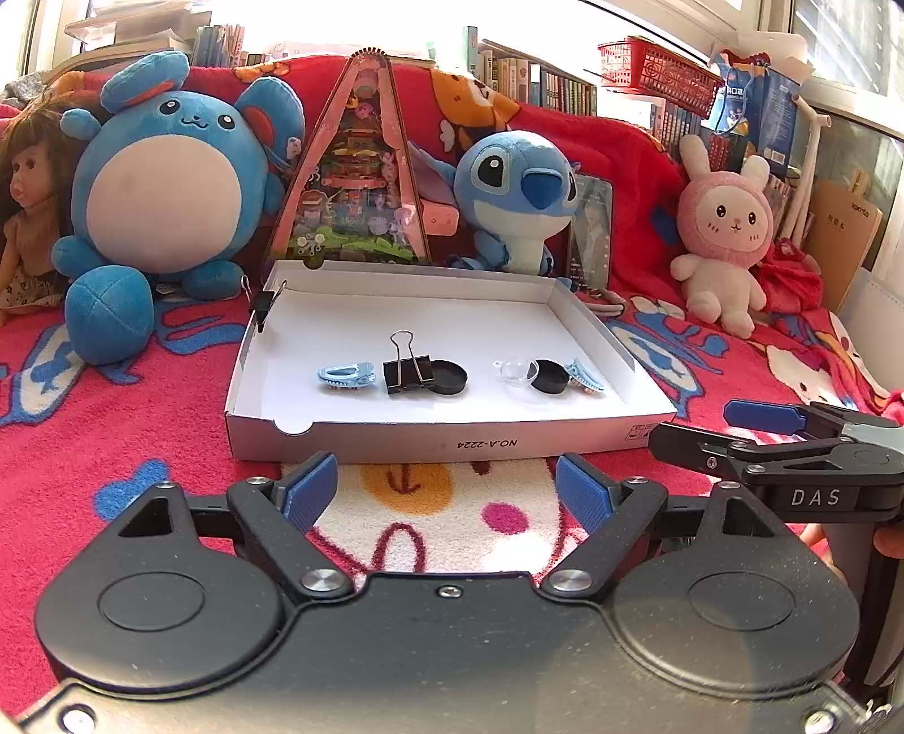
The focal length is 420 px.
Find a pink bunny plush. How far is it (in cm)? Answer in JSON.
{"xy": [723, 207], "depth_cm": 50.2}
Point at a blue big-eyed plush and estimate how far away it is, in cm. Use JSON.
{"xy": [174, 184], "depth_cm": 27.7}
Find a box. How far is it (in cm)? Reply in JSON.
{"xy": [334, 314], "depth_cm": 37.0}
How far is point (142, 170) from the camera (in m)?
0.255
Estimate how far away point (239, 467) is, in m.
0.213
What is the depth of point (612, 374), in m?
0.357
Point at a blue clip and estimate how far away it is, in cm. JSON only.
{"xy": [343, 375], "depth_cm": 28.1}
